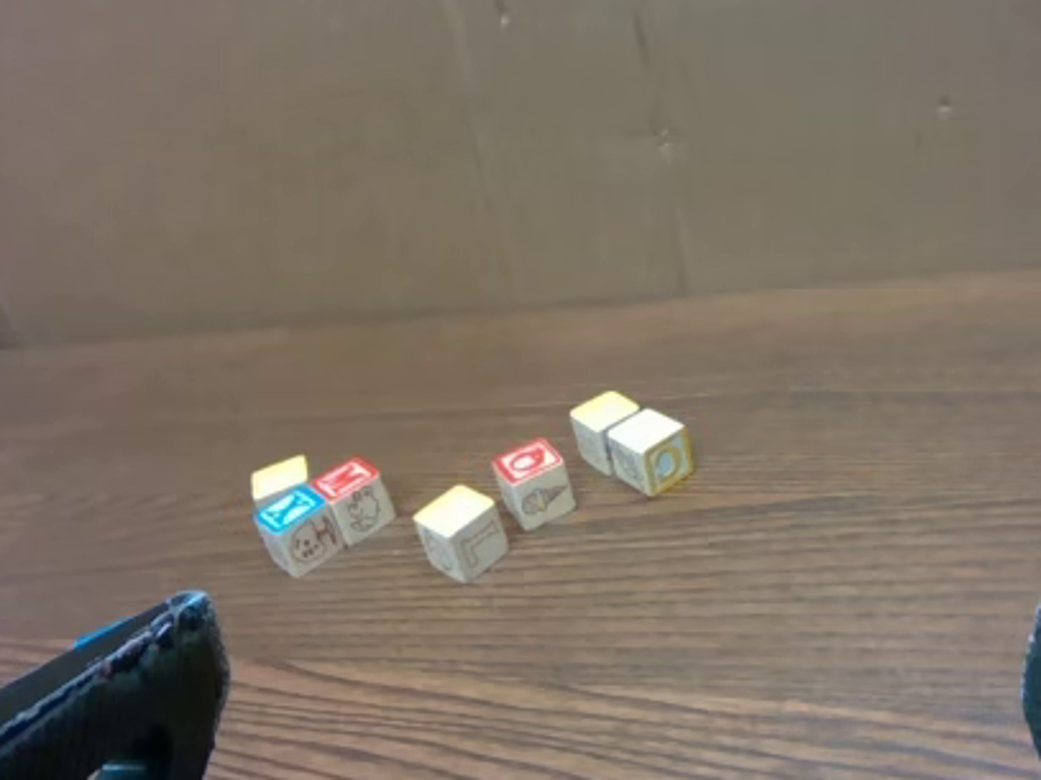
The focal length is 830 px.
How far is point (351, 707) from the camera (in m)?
0.341
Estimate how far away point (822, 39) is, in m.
0.544
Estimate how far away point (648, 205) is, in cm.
63.3
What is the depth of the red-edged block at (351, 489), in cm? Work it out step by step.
Actual size ≈ 4.2 cm
Endpoints: (337, 465), (377, 531)
Size in pixels = √((377 - 337)² + (531 - 465)²) = 77 px
Depth = focal length × actual size / size in pixels = 830 × 4.2 / 77 = 45.3 cm
